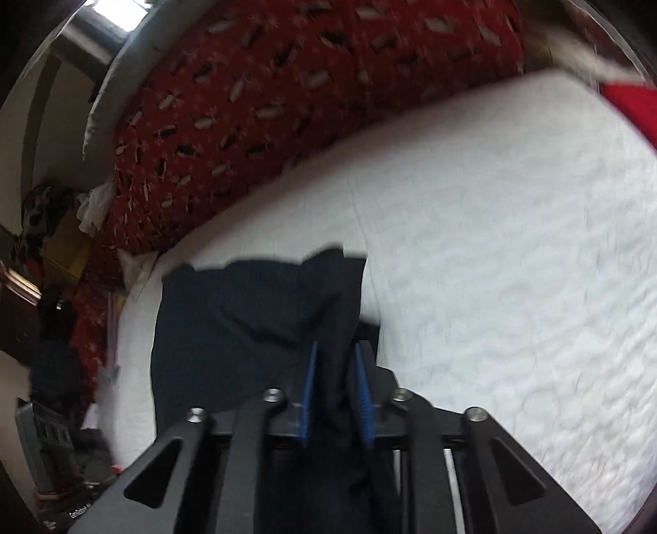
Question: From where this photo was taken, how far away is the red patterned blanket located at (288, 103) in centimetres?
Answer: 28.7

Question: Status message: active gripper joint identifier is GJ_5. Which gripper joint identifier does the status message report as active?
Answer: The active gripper joint identifier is GJ_5.

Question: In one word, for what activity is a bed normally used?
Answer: Sleeping

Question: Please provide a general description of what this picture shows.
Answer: A two-fingered gripper is positioned at a piece of dark cloth lying on a white quilted surface, with red patterned fabric along the far edge.

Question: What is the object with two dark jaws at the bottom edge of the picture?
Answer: A robotic gripper

